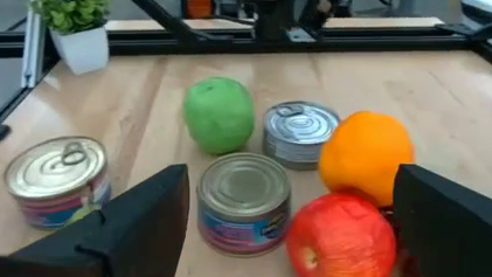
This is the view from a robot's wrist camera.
Which side of the green apple at (x=219, y=104), left or right in the camera view, faces away from the orange at (x=366, y=150)?
Answer:
left
If things can only be pushed leftward in the camera's view, which of the red apple at (x=340, y=243) or the green apple at (x=219, y=104) should be pushed to widen the gap between them?
Answer:
the green apple
Moving the red apple at (x=340, y=243) the greatest distance sideways to touch a side border, which border, left or right, would it touch?
Answer:
left
Would the camera flash's light be stronger by the time it reached the red apple at (x=340, y=243) than at the green apple at (x=219, y=104)?
Answer:
yes
